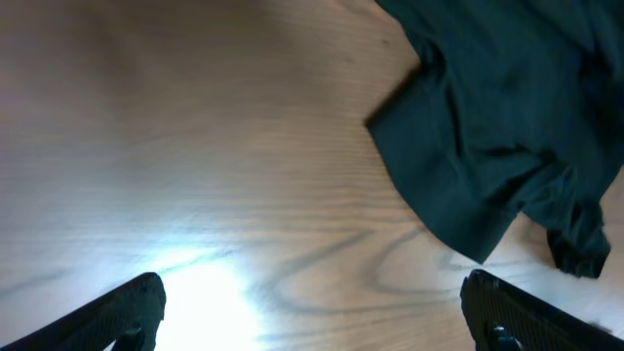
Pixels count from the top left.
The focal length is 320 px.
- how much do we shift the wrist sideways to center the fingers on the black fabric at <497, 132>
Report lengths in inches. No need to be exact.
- right: 8 inches
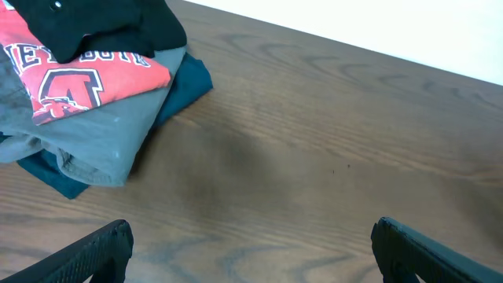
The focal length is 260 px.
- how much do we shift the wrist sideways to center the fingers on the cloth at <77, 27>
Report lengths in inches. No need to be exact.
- left: 8 inches
